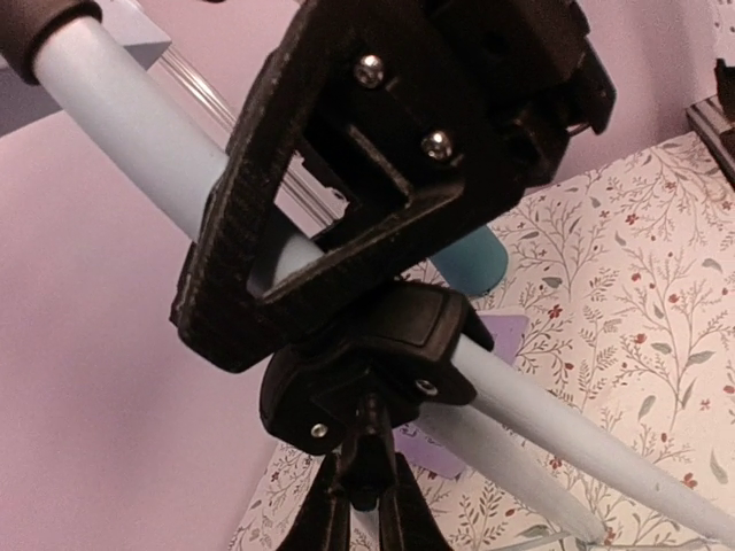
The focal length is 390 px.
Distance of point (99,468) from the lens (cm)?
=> Depth: 40.8 cm.
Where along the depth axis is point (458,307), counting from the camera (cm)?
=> Somewhere near 7.7 cm.
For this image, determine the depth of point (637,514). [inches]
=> Its depth is about 8.2 in.
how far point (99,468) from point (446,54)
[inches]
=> Around 23.7 in.
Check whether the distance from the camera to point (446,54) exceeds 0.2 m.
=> No.
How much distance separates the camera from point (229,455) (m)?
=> 0.556 m.
